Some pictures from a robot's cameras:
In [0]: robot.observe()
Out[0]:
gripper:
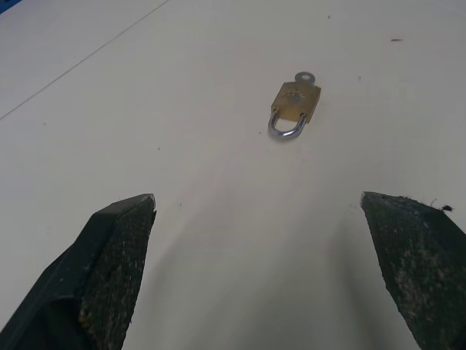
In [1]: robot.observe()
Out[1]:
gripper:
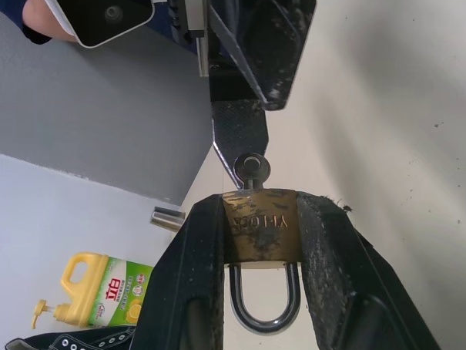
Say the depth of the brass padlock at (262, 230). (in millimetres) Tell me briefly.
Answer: The depth is 88 millimeters.
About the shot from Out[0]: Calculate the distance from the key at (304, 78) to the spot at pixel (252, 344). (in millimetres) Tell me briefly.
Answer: The distance is about 151 millimeters.
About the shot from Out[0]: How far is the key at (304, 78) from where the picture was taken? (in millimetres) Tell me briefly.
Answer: Roughly 190 millimeters from the viewpoint.
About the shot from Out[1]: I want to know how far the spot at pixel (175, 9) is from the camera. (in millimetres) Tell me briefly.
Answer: It's 131 millimeters away.
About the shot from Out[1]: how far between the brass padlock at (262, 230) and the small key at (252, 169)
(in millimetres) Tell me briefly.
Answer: Just about 29 millimeters.
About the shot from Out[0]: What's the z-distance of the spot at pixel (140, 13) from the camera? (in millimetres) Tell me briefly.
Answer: Maybe 310 millimeters.
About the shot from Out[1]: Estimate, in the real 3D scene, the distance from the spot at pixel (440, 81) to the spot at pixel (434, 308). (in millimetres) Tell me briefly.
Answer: That's roughly 115 millimeters.
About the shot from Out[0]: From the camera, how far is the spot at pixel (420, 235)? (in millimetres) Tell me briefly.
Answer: Its depth is about 71 millimeters.
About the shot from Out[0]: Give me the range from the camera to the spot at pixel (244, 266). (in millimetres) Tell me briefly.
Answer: I'd estimate 131 millimeters.
